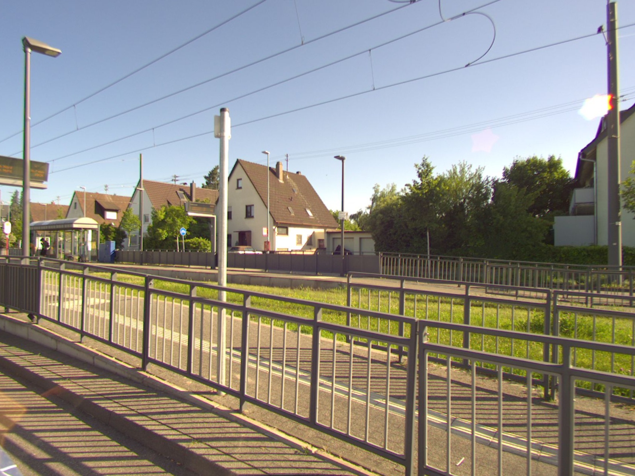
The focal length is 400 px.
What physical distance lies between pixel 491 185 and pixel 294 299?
617 inches

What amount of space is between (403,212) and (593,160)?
527 inches

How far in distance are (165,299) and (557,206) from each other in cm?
3589

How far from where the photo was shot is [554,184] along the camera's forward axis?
36.6 metres

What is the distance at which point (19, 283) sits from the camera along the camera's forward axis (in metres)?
5.91

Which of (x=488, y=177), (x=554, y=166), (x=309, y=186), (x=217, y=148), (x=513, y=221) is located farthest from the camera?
(x=309, y=186)

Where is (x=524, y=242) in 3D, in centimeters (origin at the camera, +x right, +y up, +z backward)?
(1043, -20, -2087)

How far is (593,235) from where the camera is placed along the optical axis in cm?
2357

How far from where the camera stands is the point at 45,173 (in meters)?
9.77

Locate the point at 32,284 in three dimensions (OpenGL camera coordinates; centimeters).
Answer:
(-425, -67, -562)

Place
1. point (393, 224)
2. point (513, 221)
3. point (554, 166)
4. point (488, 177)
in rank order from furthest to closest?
1. point (554, 166)
2. point (393, 224)
3. point (488, 177)
4. point (513, 221)

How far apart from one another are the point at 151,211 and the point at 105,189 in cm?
2268

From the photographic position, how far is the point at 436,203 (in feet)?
64.8

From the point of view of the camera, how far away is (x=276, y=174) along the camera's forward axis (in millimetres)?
43337

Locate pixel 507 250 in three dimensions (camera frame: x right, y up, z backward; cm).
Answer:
(977, -62, -2118)

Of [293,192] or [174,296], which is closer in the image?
[174,296]

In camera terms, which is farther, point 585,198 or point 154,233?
point 154,233

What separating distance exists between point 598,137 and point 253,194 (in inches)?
1082

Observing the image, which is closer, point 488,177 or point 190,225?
point 488,177

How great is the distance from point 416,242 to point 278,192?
2078 centimetres

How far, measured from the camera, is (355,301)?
10.1 meters

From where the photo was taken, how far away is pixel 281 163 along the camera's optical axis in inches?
1799

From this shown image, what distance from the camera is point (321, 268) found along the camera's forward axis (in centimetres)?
1640
